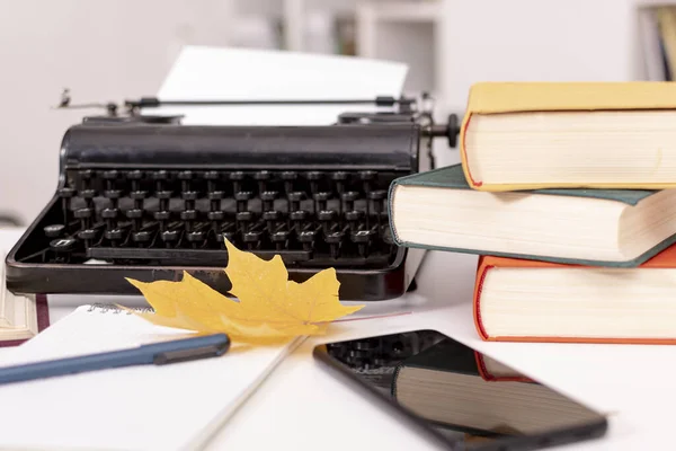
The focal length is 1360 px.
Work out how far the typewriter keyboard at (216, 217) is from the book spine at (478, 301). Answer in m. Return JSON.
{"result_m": 0.214}
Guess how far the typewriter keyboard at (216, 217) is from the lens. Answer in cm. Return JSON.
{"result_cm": 92.5}
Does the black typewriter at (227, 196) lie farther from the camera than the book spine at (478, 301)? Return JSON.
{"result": true}
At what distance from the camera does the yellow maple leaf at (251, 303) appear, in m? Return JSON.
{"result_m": 0.797}
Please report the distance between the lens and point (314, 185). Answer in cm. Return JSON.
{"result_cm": 94.8}
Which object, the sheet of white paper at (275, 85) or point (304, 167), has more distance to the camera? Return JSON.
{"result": "sheet of white paper at (275, 85)"}
